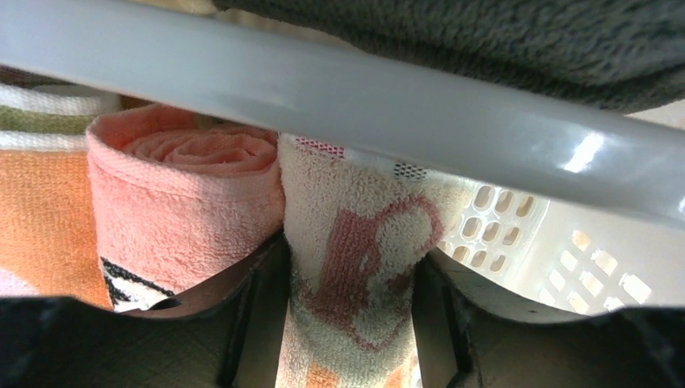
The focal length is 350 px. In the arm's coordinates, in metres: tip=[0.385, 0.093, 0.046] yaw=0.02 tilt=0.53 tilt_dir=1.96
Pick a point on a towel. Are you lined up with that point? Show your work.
Towel: at (187, 181)
Where the gripper would land: (348, 239)
Gap right in the picture ≈ -0.036 m
Gap up in the picture ≈ 0.040 m
Picture right, in the arm's axes = (cos(yaw), sin(yaw)) = (cos(0.02), sin(0.02)) = (1.000, 0.020)
Picture up, in the arm's axes = (-sin(yaw), cos(yaw)) = (-0.020, 1.000)
Move = gap right × picture right + gap up × picture up = -0.036 × (1.000, 0.020) + 0.040 × (-0.020, 1.000) = (-0.037, 0.039) m
Goal = tip + move = (0.385, 0.093) + (-0.037, 0.039) = (0.348, 0.132) m
Length of the move = √((-0.037)² + 0.039²) = 0.054 m
Lined up (within 0.02 m)? 0.054 ≥ 0.02, so no
